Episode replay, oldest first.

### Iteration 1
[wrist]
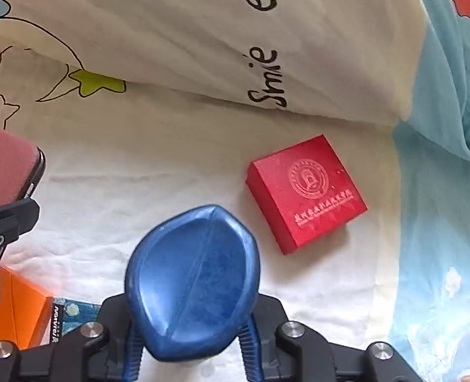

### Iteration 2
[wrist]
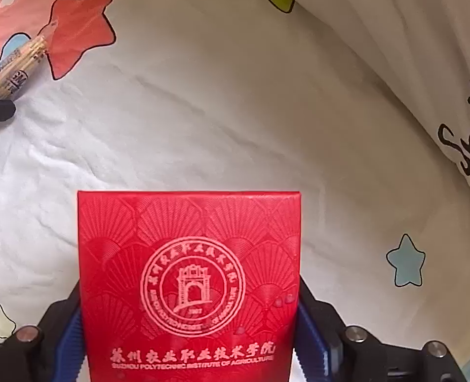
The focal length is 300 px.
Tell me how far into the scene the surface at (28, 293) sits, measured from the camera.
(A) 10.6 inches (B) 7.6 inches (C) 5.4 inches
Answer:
C
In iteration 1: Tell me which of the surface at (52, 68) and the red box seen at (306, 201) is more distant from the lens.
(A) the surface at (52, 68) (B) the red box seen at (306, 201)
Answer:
A
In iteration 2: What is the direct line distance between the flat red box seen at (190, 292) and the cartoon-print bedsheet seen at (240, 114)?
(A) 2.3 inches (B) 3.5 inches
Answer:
B
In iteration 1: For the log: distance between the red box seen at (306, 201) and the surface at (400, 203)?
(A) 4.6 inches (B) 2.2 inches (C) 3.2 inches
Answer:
A
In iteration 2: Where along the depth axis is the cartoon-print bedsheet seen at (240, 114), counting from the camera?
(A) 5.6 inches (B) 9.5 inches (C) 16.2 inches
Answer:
A
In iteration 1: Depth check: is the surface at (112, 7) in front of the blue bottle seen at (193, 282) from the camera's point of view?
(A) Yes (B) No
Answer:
B
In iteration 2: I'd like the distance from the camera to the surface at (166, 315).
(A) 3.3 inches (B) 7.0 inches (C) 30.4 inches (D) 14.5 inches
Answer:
A
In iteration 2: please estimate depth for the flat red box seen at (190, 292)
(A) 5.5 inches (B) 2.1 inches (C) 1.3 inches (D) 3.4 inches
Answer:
D
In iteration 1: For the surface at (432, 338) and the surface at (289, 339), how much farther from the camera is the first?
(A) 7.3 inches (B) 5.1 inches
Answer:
B
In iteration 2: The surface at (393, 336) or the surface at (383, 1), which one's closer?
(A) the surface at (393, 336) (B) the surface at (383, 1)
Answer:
B
